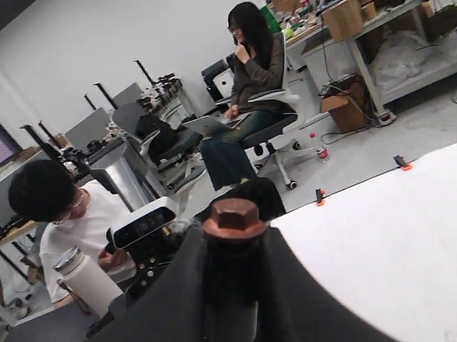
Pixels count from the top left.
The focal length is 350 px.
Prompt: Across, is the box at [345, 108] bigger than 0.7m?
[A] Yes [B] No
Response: B

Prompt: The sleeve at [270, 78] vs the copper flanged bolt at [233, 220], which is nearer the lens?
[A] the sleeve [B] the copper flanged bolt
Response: B

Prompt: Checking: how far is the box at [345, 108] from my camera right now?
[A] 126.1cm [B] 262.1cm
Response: B

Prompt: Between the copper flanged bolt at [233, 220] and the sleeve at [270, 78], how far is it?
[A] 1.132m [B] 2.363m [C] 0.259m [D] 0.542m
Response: B

